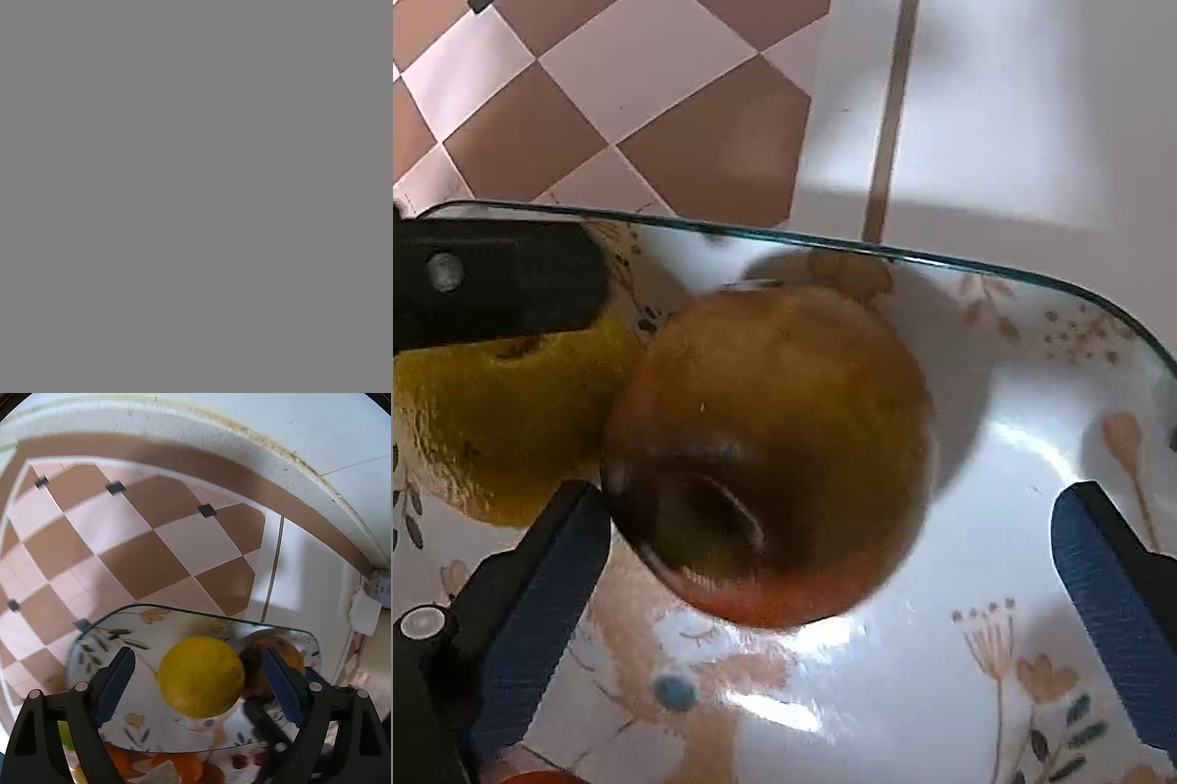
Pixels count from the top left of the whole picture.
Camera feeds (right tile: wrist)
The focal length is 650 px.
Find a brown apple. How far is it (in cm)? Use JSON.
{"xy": [771, 453], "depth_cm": 9.5}
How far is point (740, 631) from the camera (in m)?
0.15
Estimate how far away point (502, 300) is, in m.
0.09
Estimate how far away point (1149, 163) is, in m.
0.14
